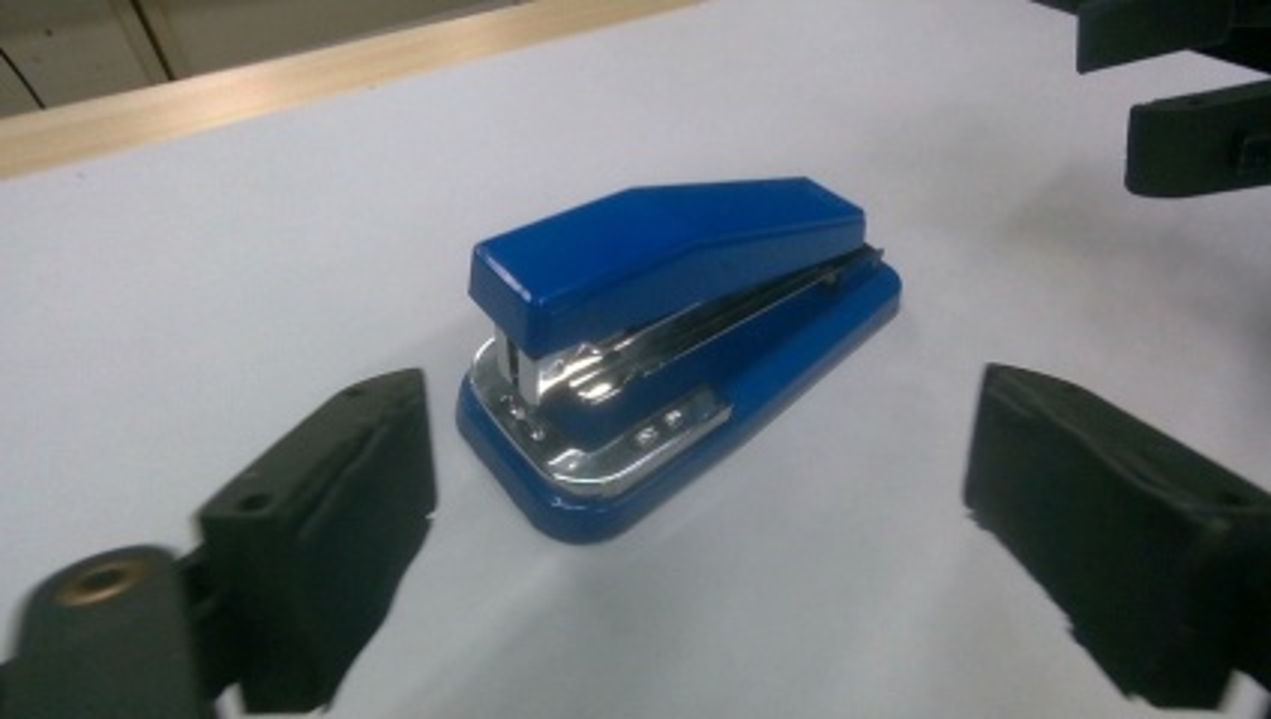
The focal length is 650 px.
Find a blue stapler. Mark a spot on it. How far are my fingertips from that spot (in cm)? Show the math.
Where the fingertips would meet: at (691, 403), depth ≈ 11.4 cm
Blue stapler: at (681, 298), depth ≈ 14.0 cm
Forward = object depth - fingertip depth = 14.0 - 11.4 = 2.6 cm
Right of the fingertips ≈ 0.0 cm
Down from the fingertips ≈ -2.1 cm
Straight-line distance = √(forward² + right² + down²) = √(2.6² + 0.0² + (-2.1)²) = 3.3 cm
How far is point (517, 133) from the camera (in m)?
0.26
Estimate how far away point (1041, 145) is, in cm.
28.5
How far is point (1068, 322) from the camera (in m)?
0.21
